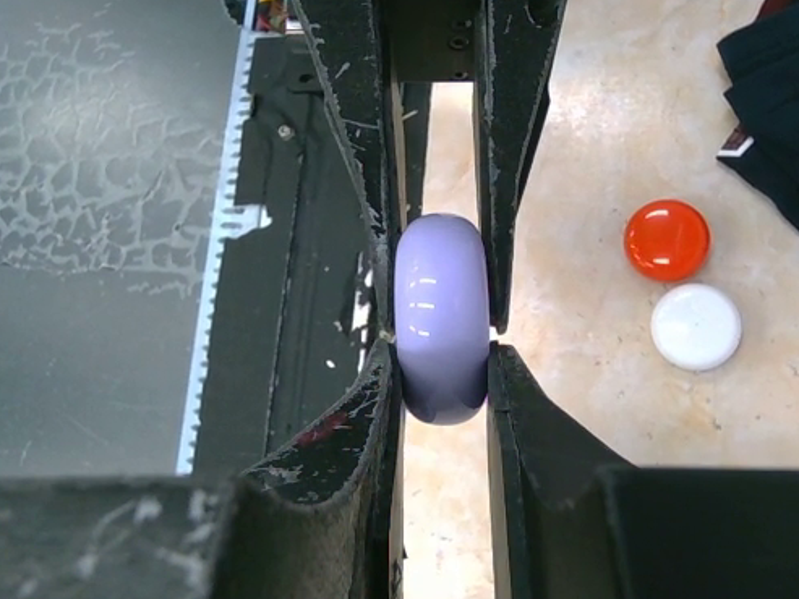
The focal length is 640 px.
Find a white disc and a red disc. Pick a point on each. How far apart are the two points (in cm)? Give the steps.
White disc: at (696, 321), depth ≈ 35.4 cm
Red disc: at (666, 232), depth ≈ 36.7 cm
Gap in the image plane ≈ 5.2 cm
Depth gap = 36.7 − 35.4 = 1.3 cm
Distance = √(gap in the image plane² + depth gap²) = √(5.2² + 1.3²) = 5.4 cm
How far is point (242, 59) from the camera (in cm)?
47.8
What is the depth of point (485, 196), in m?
0.15
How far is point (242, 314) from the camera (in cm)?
43.7
